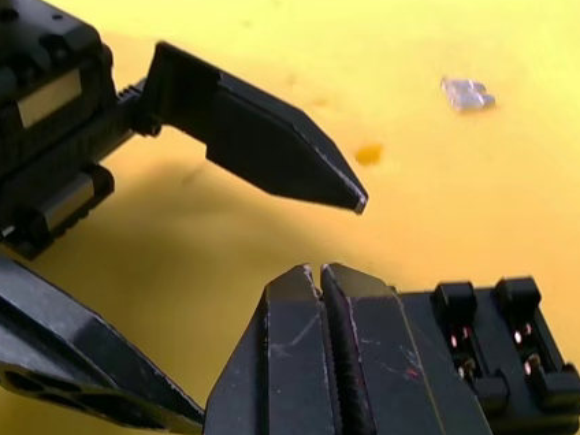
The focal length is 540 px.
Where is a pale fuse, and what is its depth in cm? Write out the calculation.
Location: (467, 93)
Edges: (445, 93), (494, 98)
Size in the image = √((494 − 445)² + (98 − 93)²) = 49 px
True size ≈ 2.1 cm
Depth = focal length × true size / size in the image = 540 × 2.1 / 49 = 23.1 cm
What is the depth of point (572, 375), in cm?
11.7
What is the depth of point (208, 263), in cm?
17.0
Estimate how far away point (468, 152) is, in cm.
21.0
